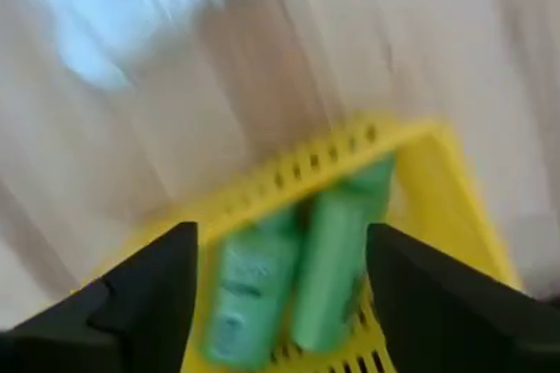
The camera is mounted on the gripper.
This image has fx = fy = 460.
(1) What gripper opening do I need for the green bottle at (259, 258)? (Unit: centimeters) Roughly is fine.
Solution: 3 centimeters
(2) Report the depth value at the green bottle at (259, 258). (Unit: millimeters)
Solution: 177 millimeters
